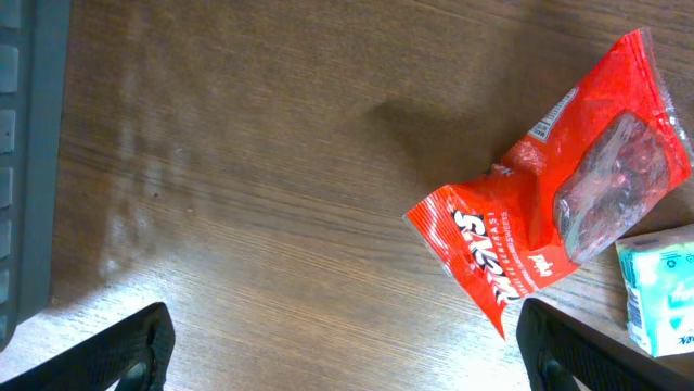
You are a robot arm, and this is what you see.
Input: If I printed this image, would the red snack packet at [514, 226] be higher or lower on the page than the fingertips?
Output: higher
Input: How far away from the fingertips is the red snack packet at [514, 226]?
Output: 13cm
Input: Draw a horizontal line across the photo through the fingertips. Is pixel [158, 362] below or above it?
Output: below
